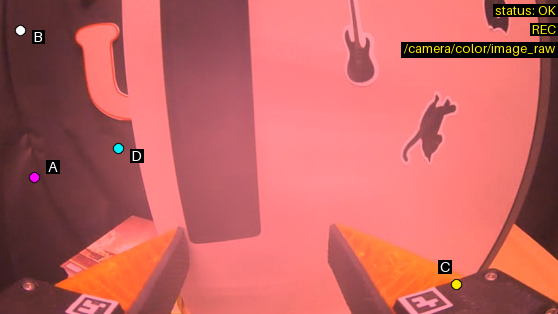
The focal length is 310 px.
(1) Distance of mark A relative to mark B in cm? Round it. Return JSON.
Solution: {"answer_cm": 46}
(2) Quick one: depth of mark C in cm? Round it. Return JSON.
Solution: {"answer_cm": 9}
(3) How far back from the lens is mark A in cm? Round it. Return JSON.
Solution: {"answer_cm": 63}
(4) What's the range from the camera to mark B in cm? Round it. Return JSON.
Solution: {"answer_cm": 53}
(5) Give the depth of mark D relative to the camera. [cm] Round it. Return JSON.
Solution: {"answer_cm": 69}
